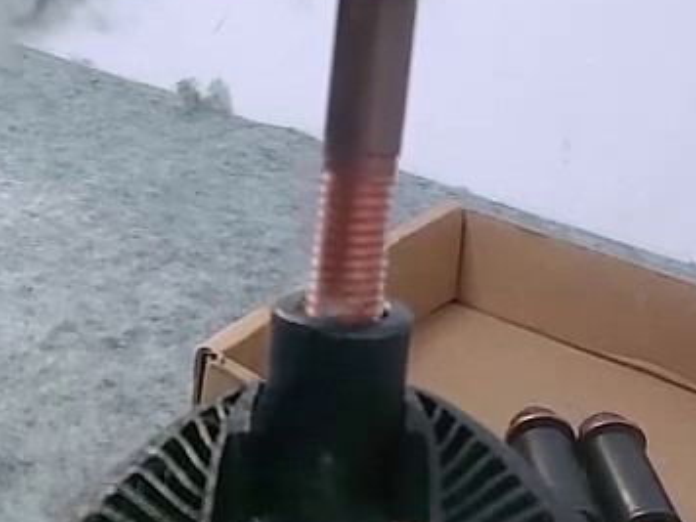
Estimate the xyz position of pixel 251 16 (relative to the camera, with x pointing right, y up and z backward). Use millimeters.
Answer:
(-71, 179, -642)

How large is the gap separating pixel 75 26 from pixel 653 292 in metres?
0.537

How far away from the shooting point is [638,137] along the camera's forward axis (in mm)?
543

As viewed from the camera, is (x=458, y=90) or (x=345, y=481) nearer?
(x=345, y=481)

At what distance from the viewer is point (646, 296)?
39.0 centimetres

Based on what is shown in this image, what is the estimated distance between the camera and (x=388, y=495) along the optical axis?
120mm

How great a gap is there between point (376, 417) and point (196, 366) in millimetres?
157

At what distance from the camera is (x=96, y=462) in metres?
0.284

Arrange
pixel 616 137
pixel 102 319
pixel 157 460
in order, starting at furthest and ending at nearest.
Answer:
pixel 616 137 > pixel 102 319 > pixel 157 460

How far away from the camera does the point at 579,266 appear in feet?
1.314

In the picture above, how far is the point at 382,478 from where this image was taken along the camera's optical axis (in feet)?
0.390

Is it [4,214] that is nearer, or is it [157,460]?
[157,460]

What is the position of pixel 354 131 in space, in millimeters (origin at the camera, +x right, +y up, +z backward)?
(1, 16, -107)

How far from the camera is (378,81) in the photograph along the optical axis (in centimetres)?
10.6

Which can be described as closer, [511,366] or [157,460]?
[157,460]

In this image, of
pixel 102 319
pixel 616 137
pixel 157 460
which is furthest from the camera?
pixel 616 137

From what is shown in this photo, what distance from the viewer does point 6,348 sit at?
335 mm

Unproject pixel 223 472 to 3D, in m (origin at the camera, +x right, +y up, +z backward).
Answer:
(-0.015, -0.026, -0.112)

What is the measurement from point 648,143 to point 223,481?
1.591 ft

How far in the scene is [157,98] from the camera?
62.9 centimetres

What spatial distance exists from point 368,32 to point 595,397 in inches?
11.99

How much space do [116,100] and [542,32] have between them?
0.296 meters

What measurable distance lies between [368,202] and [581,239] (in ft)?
1.551
